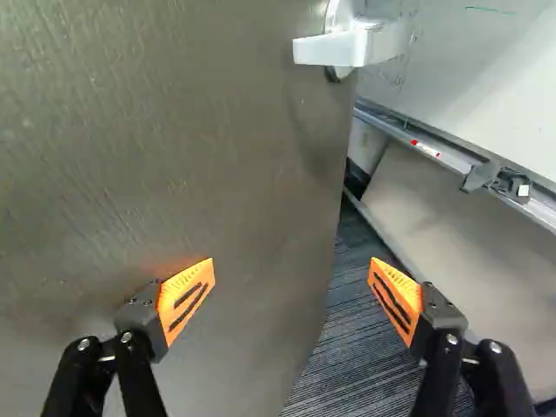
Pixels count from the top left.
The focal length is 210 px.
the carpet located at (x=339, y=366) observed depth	77.8 cm
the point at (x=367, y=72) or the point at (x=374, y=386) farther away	the point at (x=367, y=72)
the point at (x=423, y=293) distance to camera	12.2 cm
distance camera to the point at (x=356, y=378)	74.4 cm
